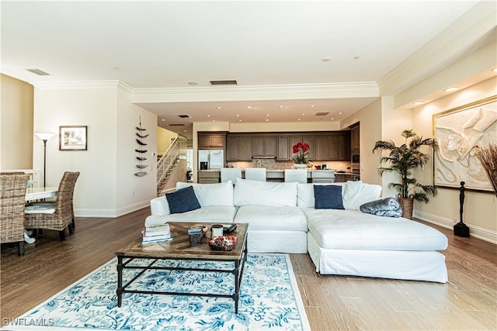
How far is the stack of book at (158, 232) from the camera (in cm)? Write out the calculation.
Endpoints: (142, 237), (171, 233)
Real size ~ 26.5 cm
Size in the image = sqrt((171 - 142)**2 + (237 - 233)**2) = 29 px
Focal length ~ 240 px
Depth = focal length * real size / size in the image = 240 * 26.5 / 29 = 219.3 cm
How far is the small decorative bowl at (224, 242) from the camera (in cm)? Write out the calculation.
Endpoints: (208, 243), (236, 243)
Real size ~ 22.7 cm
Size in the image = 236 - 208 = 28 px
Depth = focal length * real size / size in the image = 240 * 22.7 / 28 = 194.6 cm
